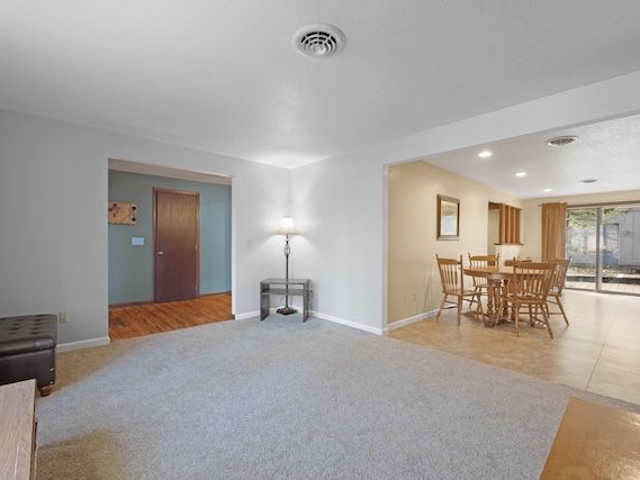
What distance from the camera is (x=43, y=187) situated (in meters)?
2.99

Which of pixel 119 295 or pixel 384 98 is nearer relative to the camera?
pixel 384 98

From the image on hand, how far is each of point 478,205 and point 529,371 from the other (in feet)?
13.3

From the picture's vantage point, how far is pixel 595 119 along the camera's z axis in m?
2.35

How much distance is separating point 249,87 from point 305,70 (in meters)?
0.50

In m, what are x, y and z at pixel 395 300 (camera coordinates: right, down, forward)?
(1.01, 0.82, 4.14)

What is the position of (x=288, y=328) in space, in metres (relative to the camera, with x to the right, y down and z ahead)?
(-0.42, 1.17, 4.01)

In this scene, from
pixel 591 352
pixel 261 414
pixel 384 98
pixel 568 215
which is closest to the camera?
pixel 261 414

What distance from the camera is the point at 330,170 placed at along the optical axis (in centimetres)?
447

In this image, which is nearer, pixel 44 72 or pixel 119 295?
pixel 44 72

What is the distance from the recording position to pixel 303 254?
487cm

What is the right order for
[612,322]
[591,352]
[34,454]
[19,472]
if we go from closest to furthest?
[19,472], [34,454], [591,352], [612,322]

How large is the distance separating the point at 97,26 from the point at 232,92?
3.09ft

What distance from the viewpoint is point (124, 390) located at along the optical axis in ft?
7.65

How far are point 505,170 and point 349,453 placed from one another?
199 inches

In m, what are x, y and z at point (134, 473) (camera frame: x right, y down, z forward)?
(-0.92, 1.16, 1.50)

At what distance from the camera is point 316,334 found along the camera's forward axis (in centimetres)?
379

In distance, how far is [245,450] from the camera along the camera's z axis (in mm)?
1686

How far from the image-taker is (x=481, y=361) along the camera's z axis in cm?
304

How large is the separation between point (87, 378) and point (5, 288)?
4.13 feet

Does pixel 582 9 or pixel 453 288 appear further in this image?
pixel 453 288

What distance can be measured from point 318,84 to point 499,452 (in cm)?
262

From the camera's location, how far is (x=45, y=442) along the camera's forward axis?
1714mm
